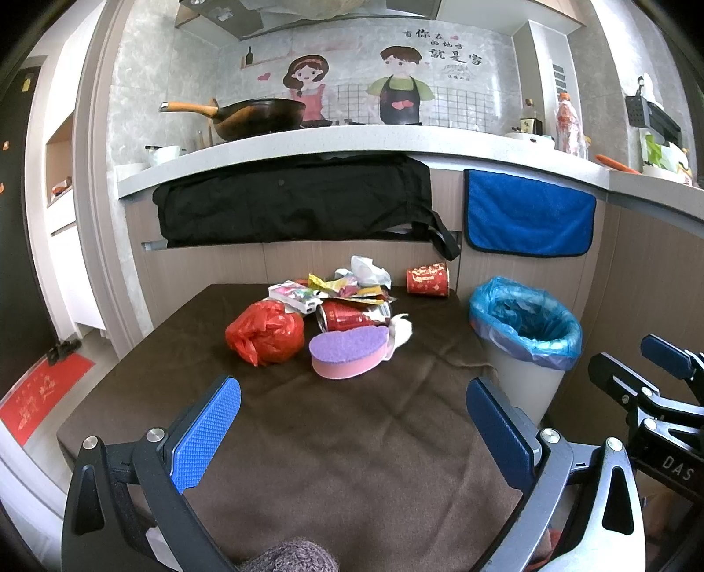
**For the log: distance between the kitchen counter located at (352, 141) and the crumpled red plastic bag located at (263, 331), in inches? Number only.**
15.0

**Which one is more distant from the lens: the crushed red can located at (346, 315) or the black bag located at (295, 200)?**
black bag

**Quick check: how far is the white tissue located at (403, 330) from the blue towel located at (528, 214), in inches? Number only.**
15.2

